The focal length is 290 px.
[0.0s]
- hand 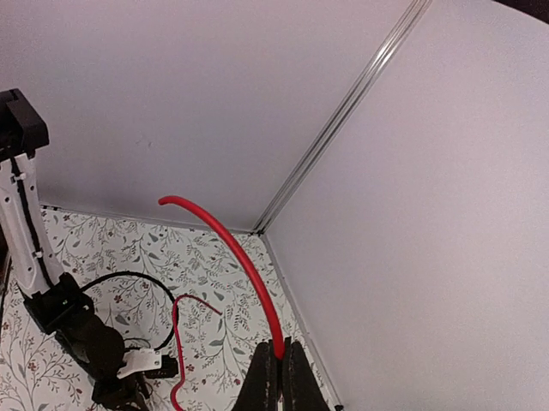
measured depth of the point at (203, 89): 60.2 cm
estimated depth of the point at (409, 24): 60.7 cm
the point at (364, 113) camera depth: 72.0 cm
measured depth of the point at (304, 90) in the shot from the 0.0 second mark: 69.1 cm
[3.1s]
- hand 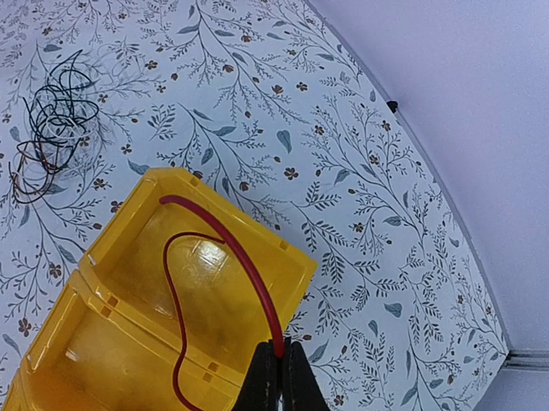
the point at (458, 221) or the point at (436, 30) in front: the point at (436, 30)
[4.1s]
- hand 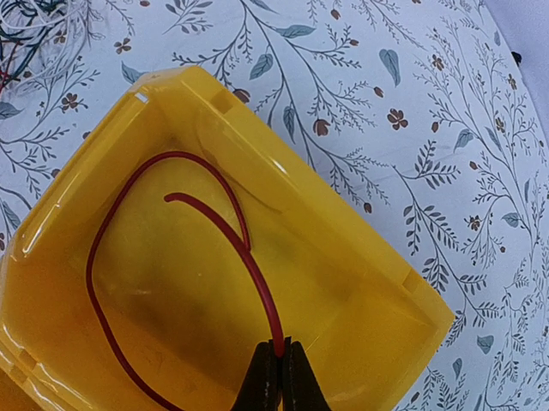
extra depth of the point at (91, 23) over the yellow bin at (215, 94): 6.1 cm
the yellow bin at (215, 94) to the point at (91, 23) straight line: 15.5 cm
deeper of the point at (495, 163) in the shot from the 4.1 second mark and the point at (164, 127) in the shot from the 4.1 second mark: the point at (495, 163) in the shot from the 4.1 second mark
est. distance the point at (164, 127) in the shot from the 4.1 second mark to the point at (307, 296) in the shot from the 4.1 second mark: 12.2 cm
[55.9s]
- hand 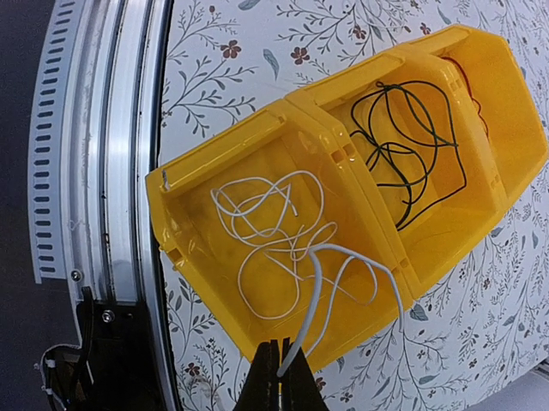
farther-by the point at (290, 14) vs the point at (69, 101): 3.4 cm
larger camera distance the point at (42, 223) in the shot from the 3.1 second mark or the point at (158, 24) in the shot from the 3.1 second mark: the point at (158, 24) in the shot from the 3.1 second mark
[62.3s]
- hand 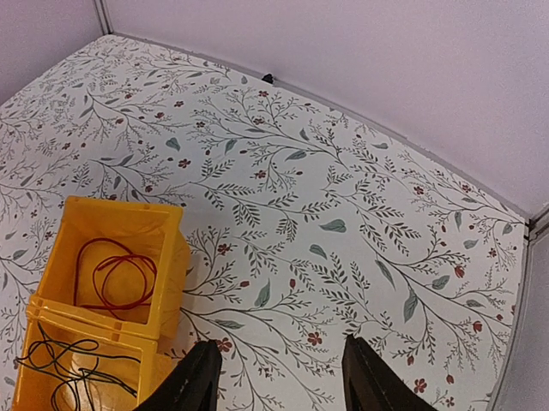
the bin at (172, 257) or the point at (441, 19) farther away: the point at (441, 19)
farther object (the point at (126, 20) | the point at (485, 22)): the point at (126, 20)
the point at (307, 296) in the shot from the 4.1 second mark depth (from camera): 16.4 cm
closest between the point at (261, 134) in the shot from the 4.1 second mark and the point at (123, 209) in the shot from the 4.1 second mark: the point at (261, 134) in the shot from the 4.1 second mark
